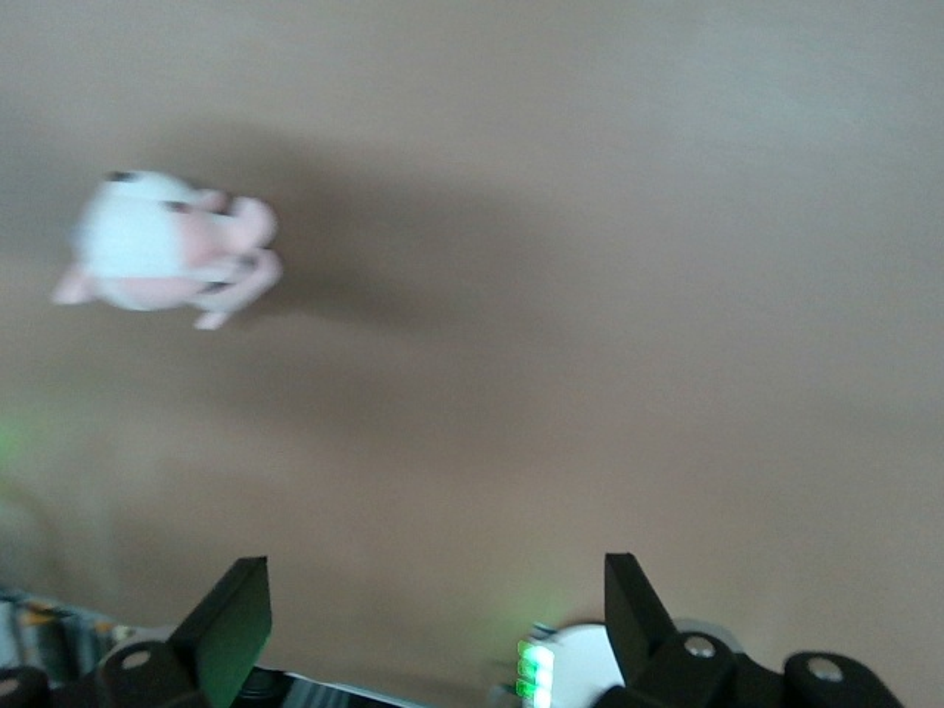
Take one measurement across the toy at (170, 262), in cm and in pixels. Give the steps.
True size: about 11.1 cm
Opposite edges: (162, 308), (185, 182)
Size in pixels = sqrt((185 - 162)^2 + (308 - 182)^2) = 128 px
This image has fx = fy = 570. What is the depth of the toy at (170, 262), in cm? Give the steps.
Depth = focal length * true size / size in pixels = 570 * 11.1 / 128 = 49.4 cm
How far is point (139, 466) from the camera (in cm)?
74.3
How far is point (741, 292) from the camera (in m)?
0.528
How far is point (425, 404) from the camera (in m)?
0.631
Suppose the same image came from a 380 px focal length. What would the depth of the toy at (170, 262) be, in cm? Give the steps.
Depth = focal length * true size / size in pixels = 380 * 11.1 / 128 = 33.0 cm
